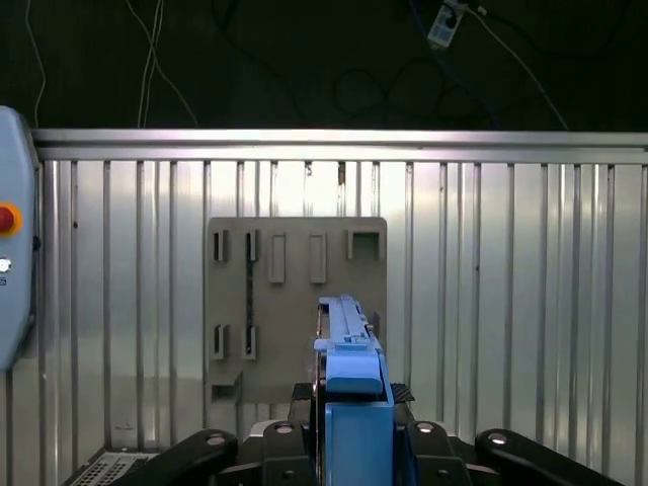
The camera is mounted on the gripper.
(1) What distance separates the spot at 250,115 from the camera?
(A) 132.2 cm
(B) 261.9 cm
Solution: A
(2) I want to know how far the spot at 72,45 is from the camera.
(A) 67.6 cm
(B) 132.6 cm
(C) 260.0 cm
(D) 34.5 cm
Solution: B
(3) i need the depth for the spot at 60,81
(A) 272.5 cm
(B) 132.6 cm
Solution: B
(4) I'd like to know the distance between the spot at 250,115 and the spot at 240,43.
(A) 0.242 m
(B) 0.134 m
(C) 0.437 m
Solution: A
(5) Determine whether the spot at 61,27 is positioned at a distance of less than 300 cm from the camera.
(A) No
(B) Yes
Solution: B
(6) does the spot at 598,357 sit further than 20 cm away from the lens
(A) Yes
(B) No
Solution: A
